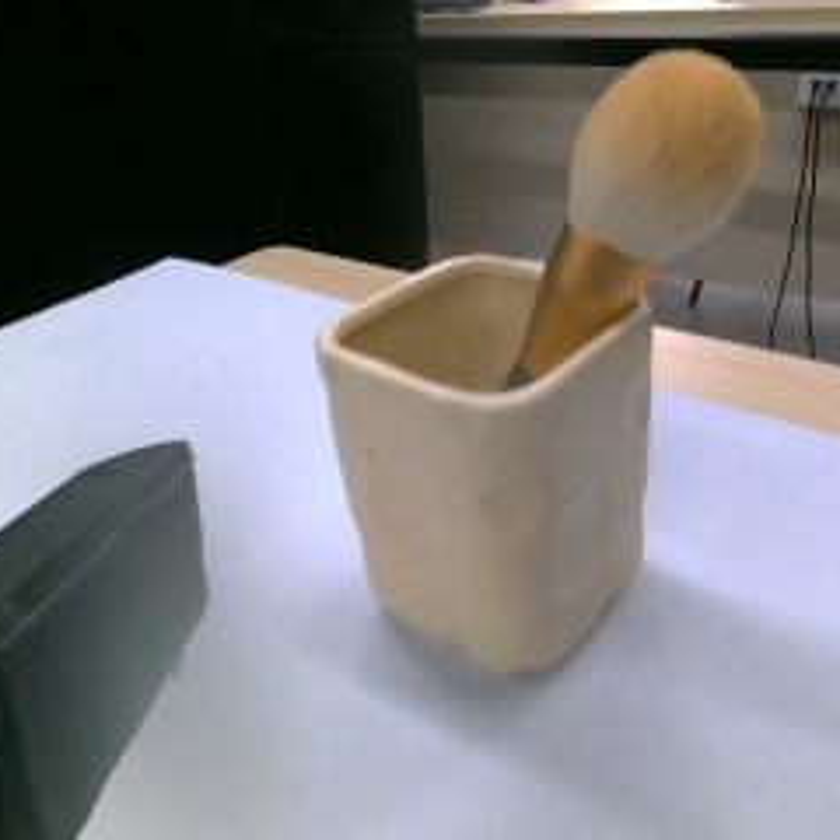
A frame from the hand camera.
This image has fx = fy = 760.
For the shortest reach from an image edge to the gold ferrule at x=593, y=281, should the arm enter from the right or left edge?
Right.
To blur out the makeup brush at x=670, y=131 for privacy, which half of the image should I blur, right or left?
Right.
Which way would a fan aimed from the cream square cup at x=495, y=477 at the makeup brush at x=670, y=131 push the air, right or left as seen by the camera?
Right.
